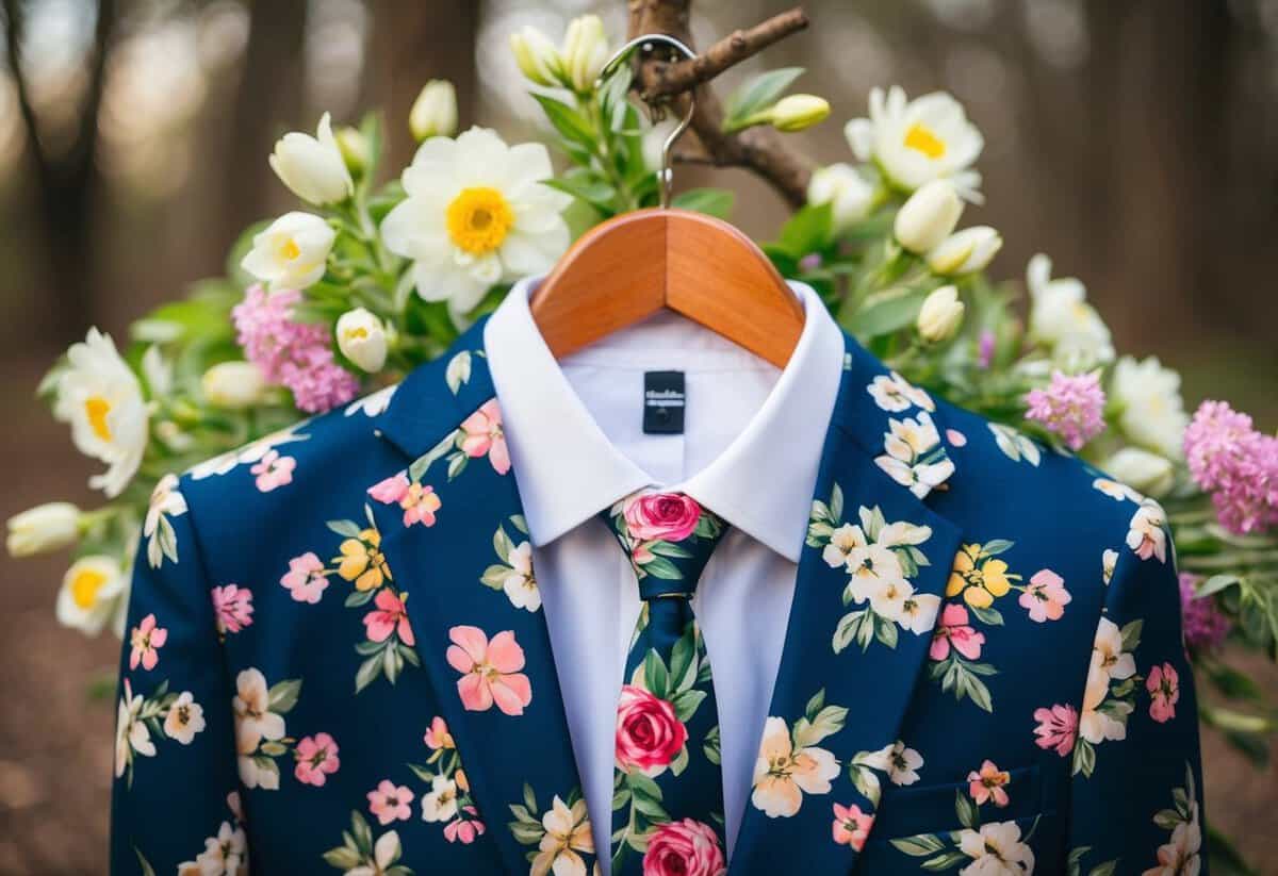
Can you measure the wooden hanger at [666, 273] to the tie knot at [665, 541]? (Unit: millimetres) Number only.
135

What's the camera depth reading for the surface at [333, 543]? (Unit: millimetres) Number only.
617

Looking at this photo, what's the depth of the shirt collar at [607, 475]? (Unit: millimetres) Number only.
615

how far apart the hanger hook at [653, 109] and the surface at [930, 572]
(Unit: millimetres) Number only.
269

